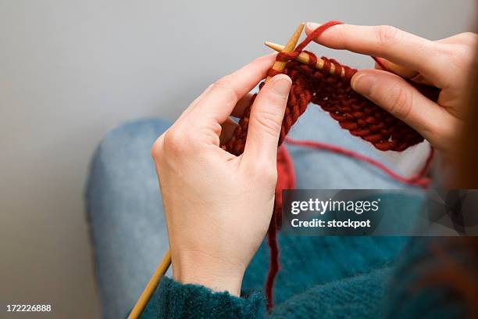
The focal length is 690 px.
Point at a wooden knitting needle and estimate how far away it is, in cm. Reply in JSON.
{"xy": [304, 58], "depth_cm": 47.6}
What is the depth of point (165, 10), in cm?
71.4
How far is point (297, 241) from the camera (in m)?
0.61
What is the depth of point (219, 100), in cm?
46.0
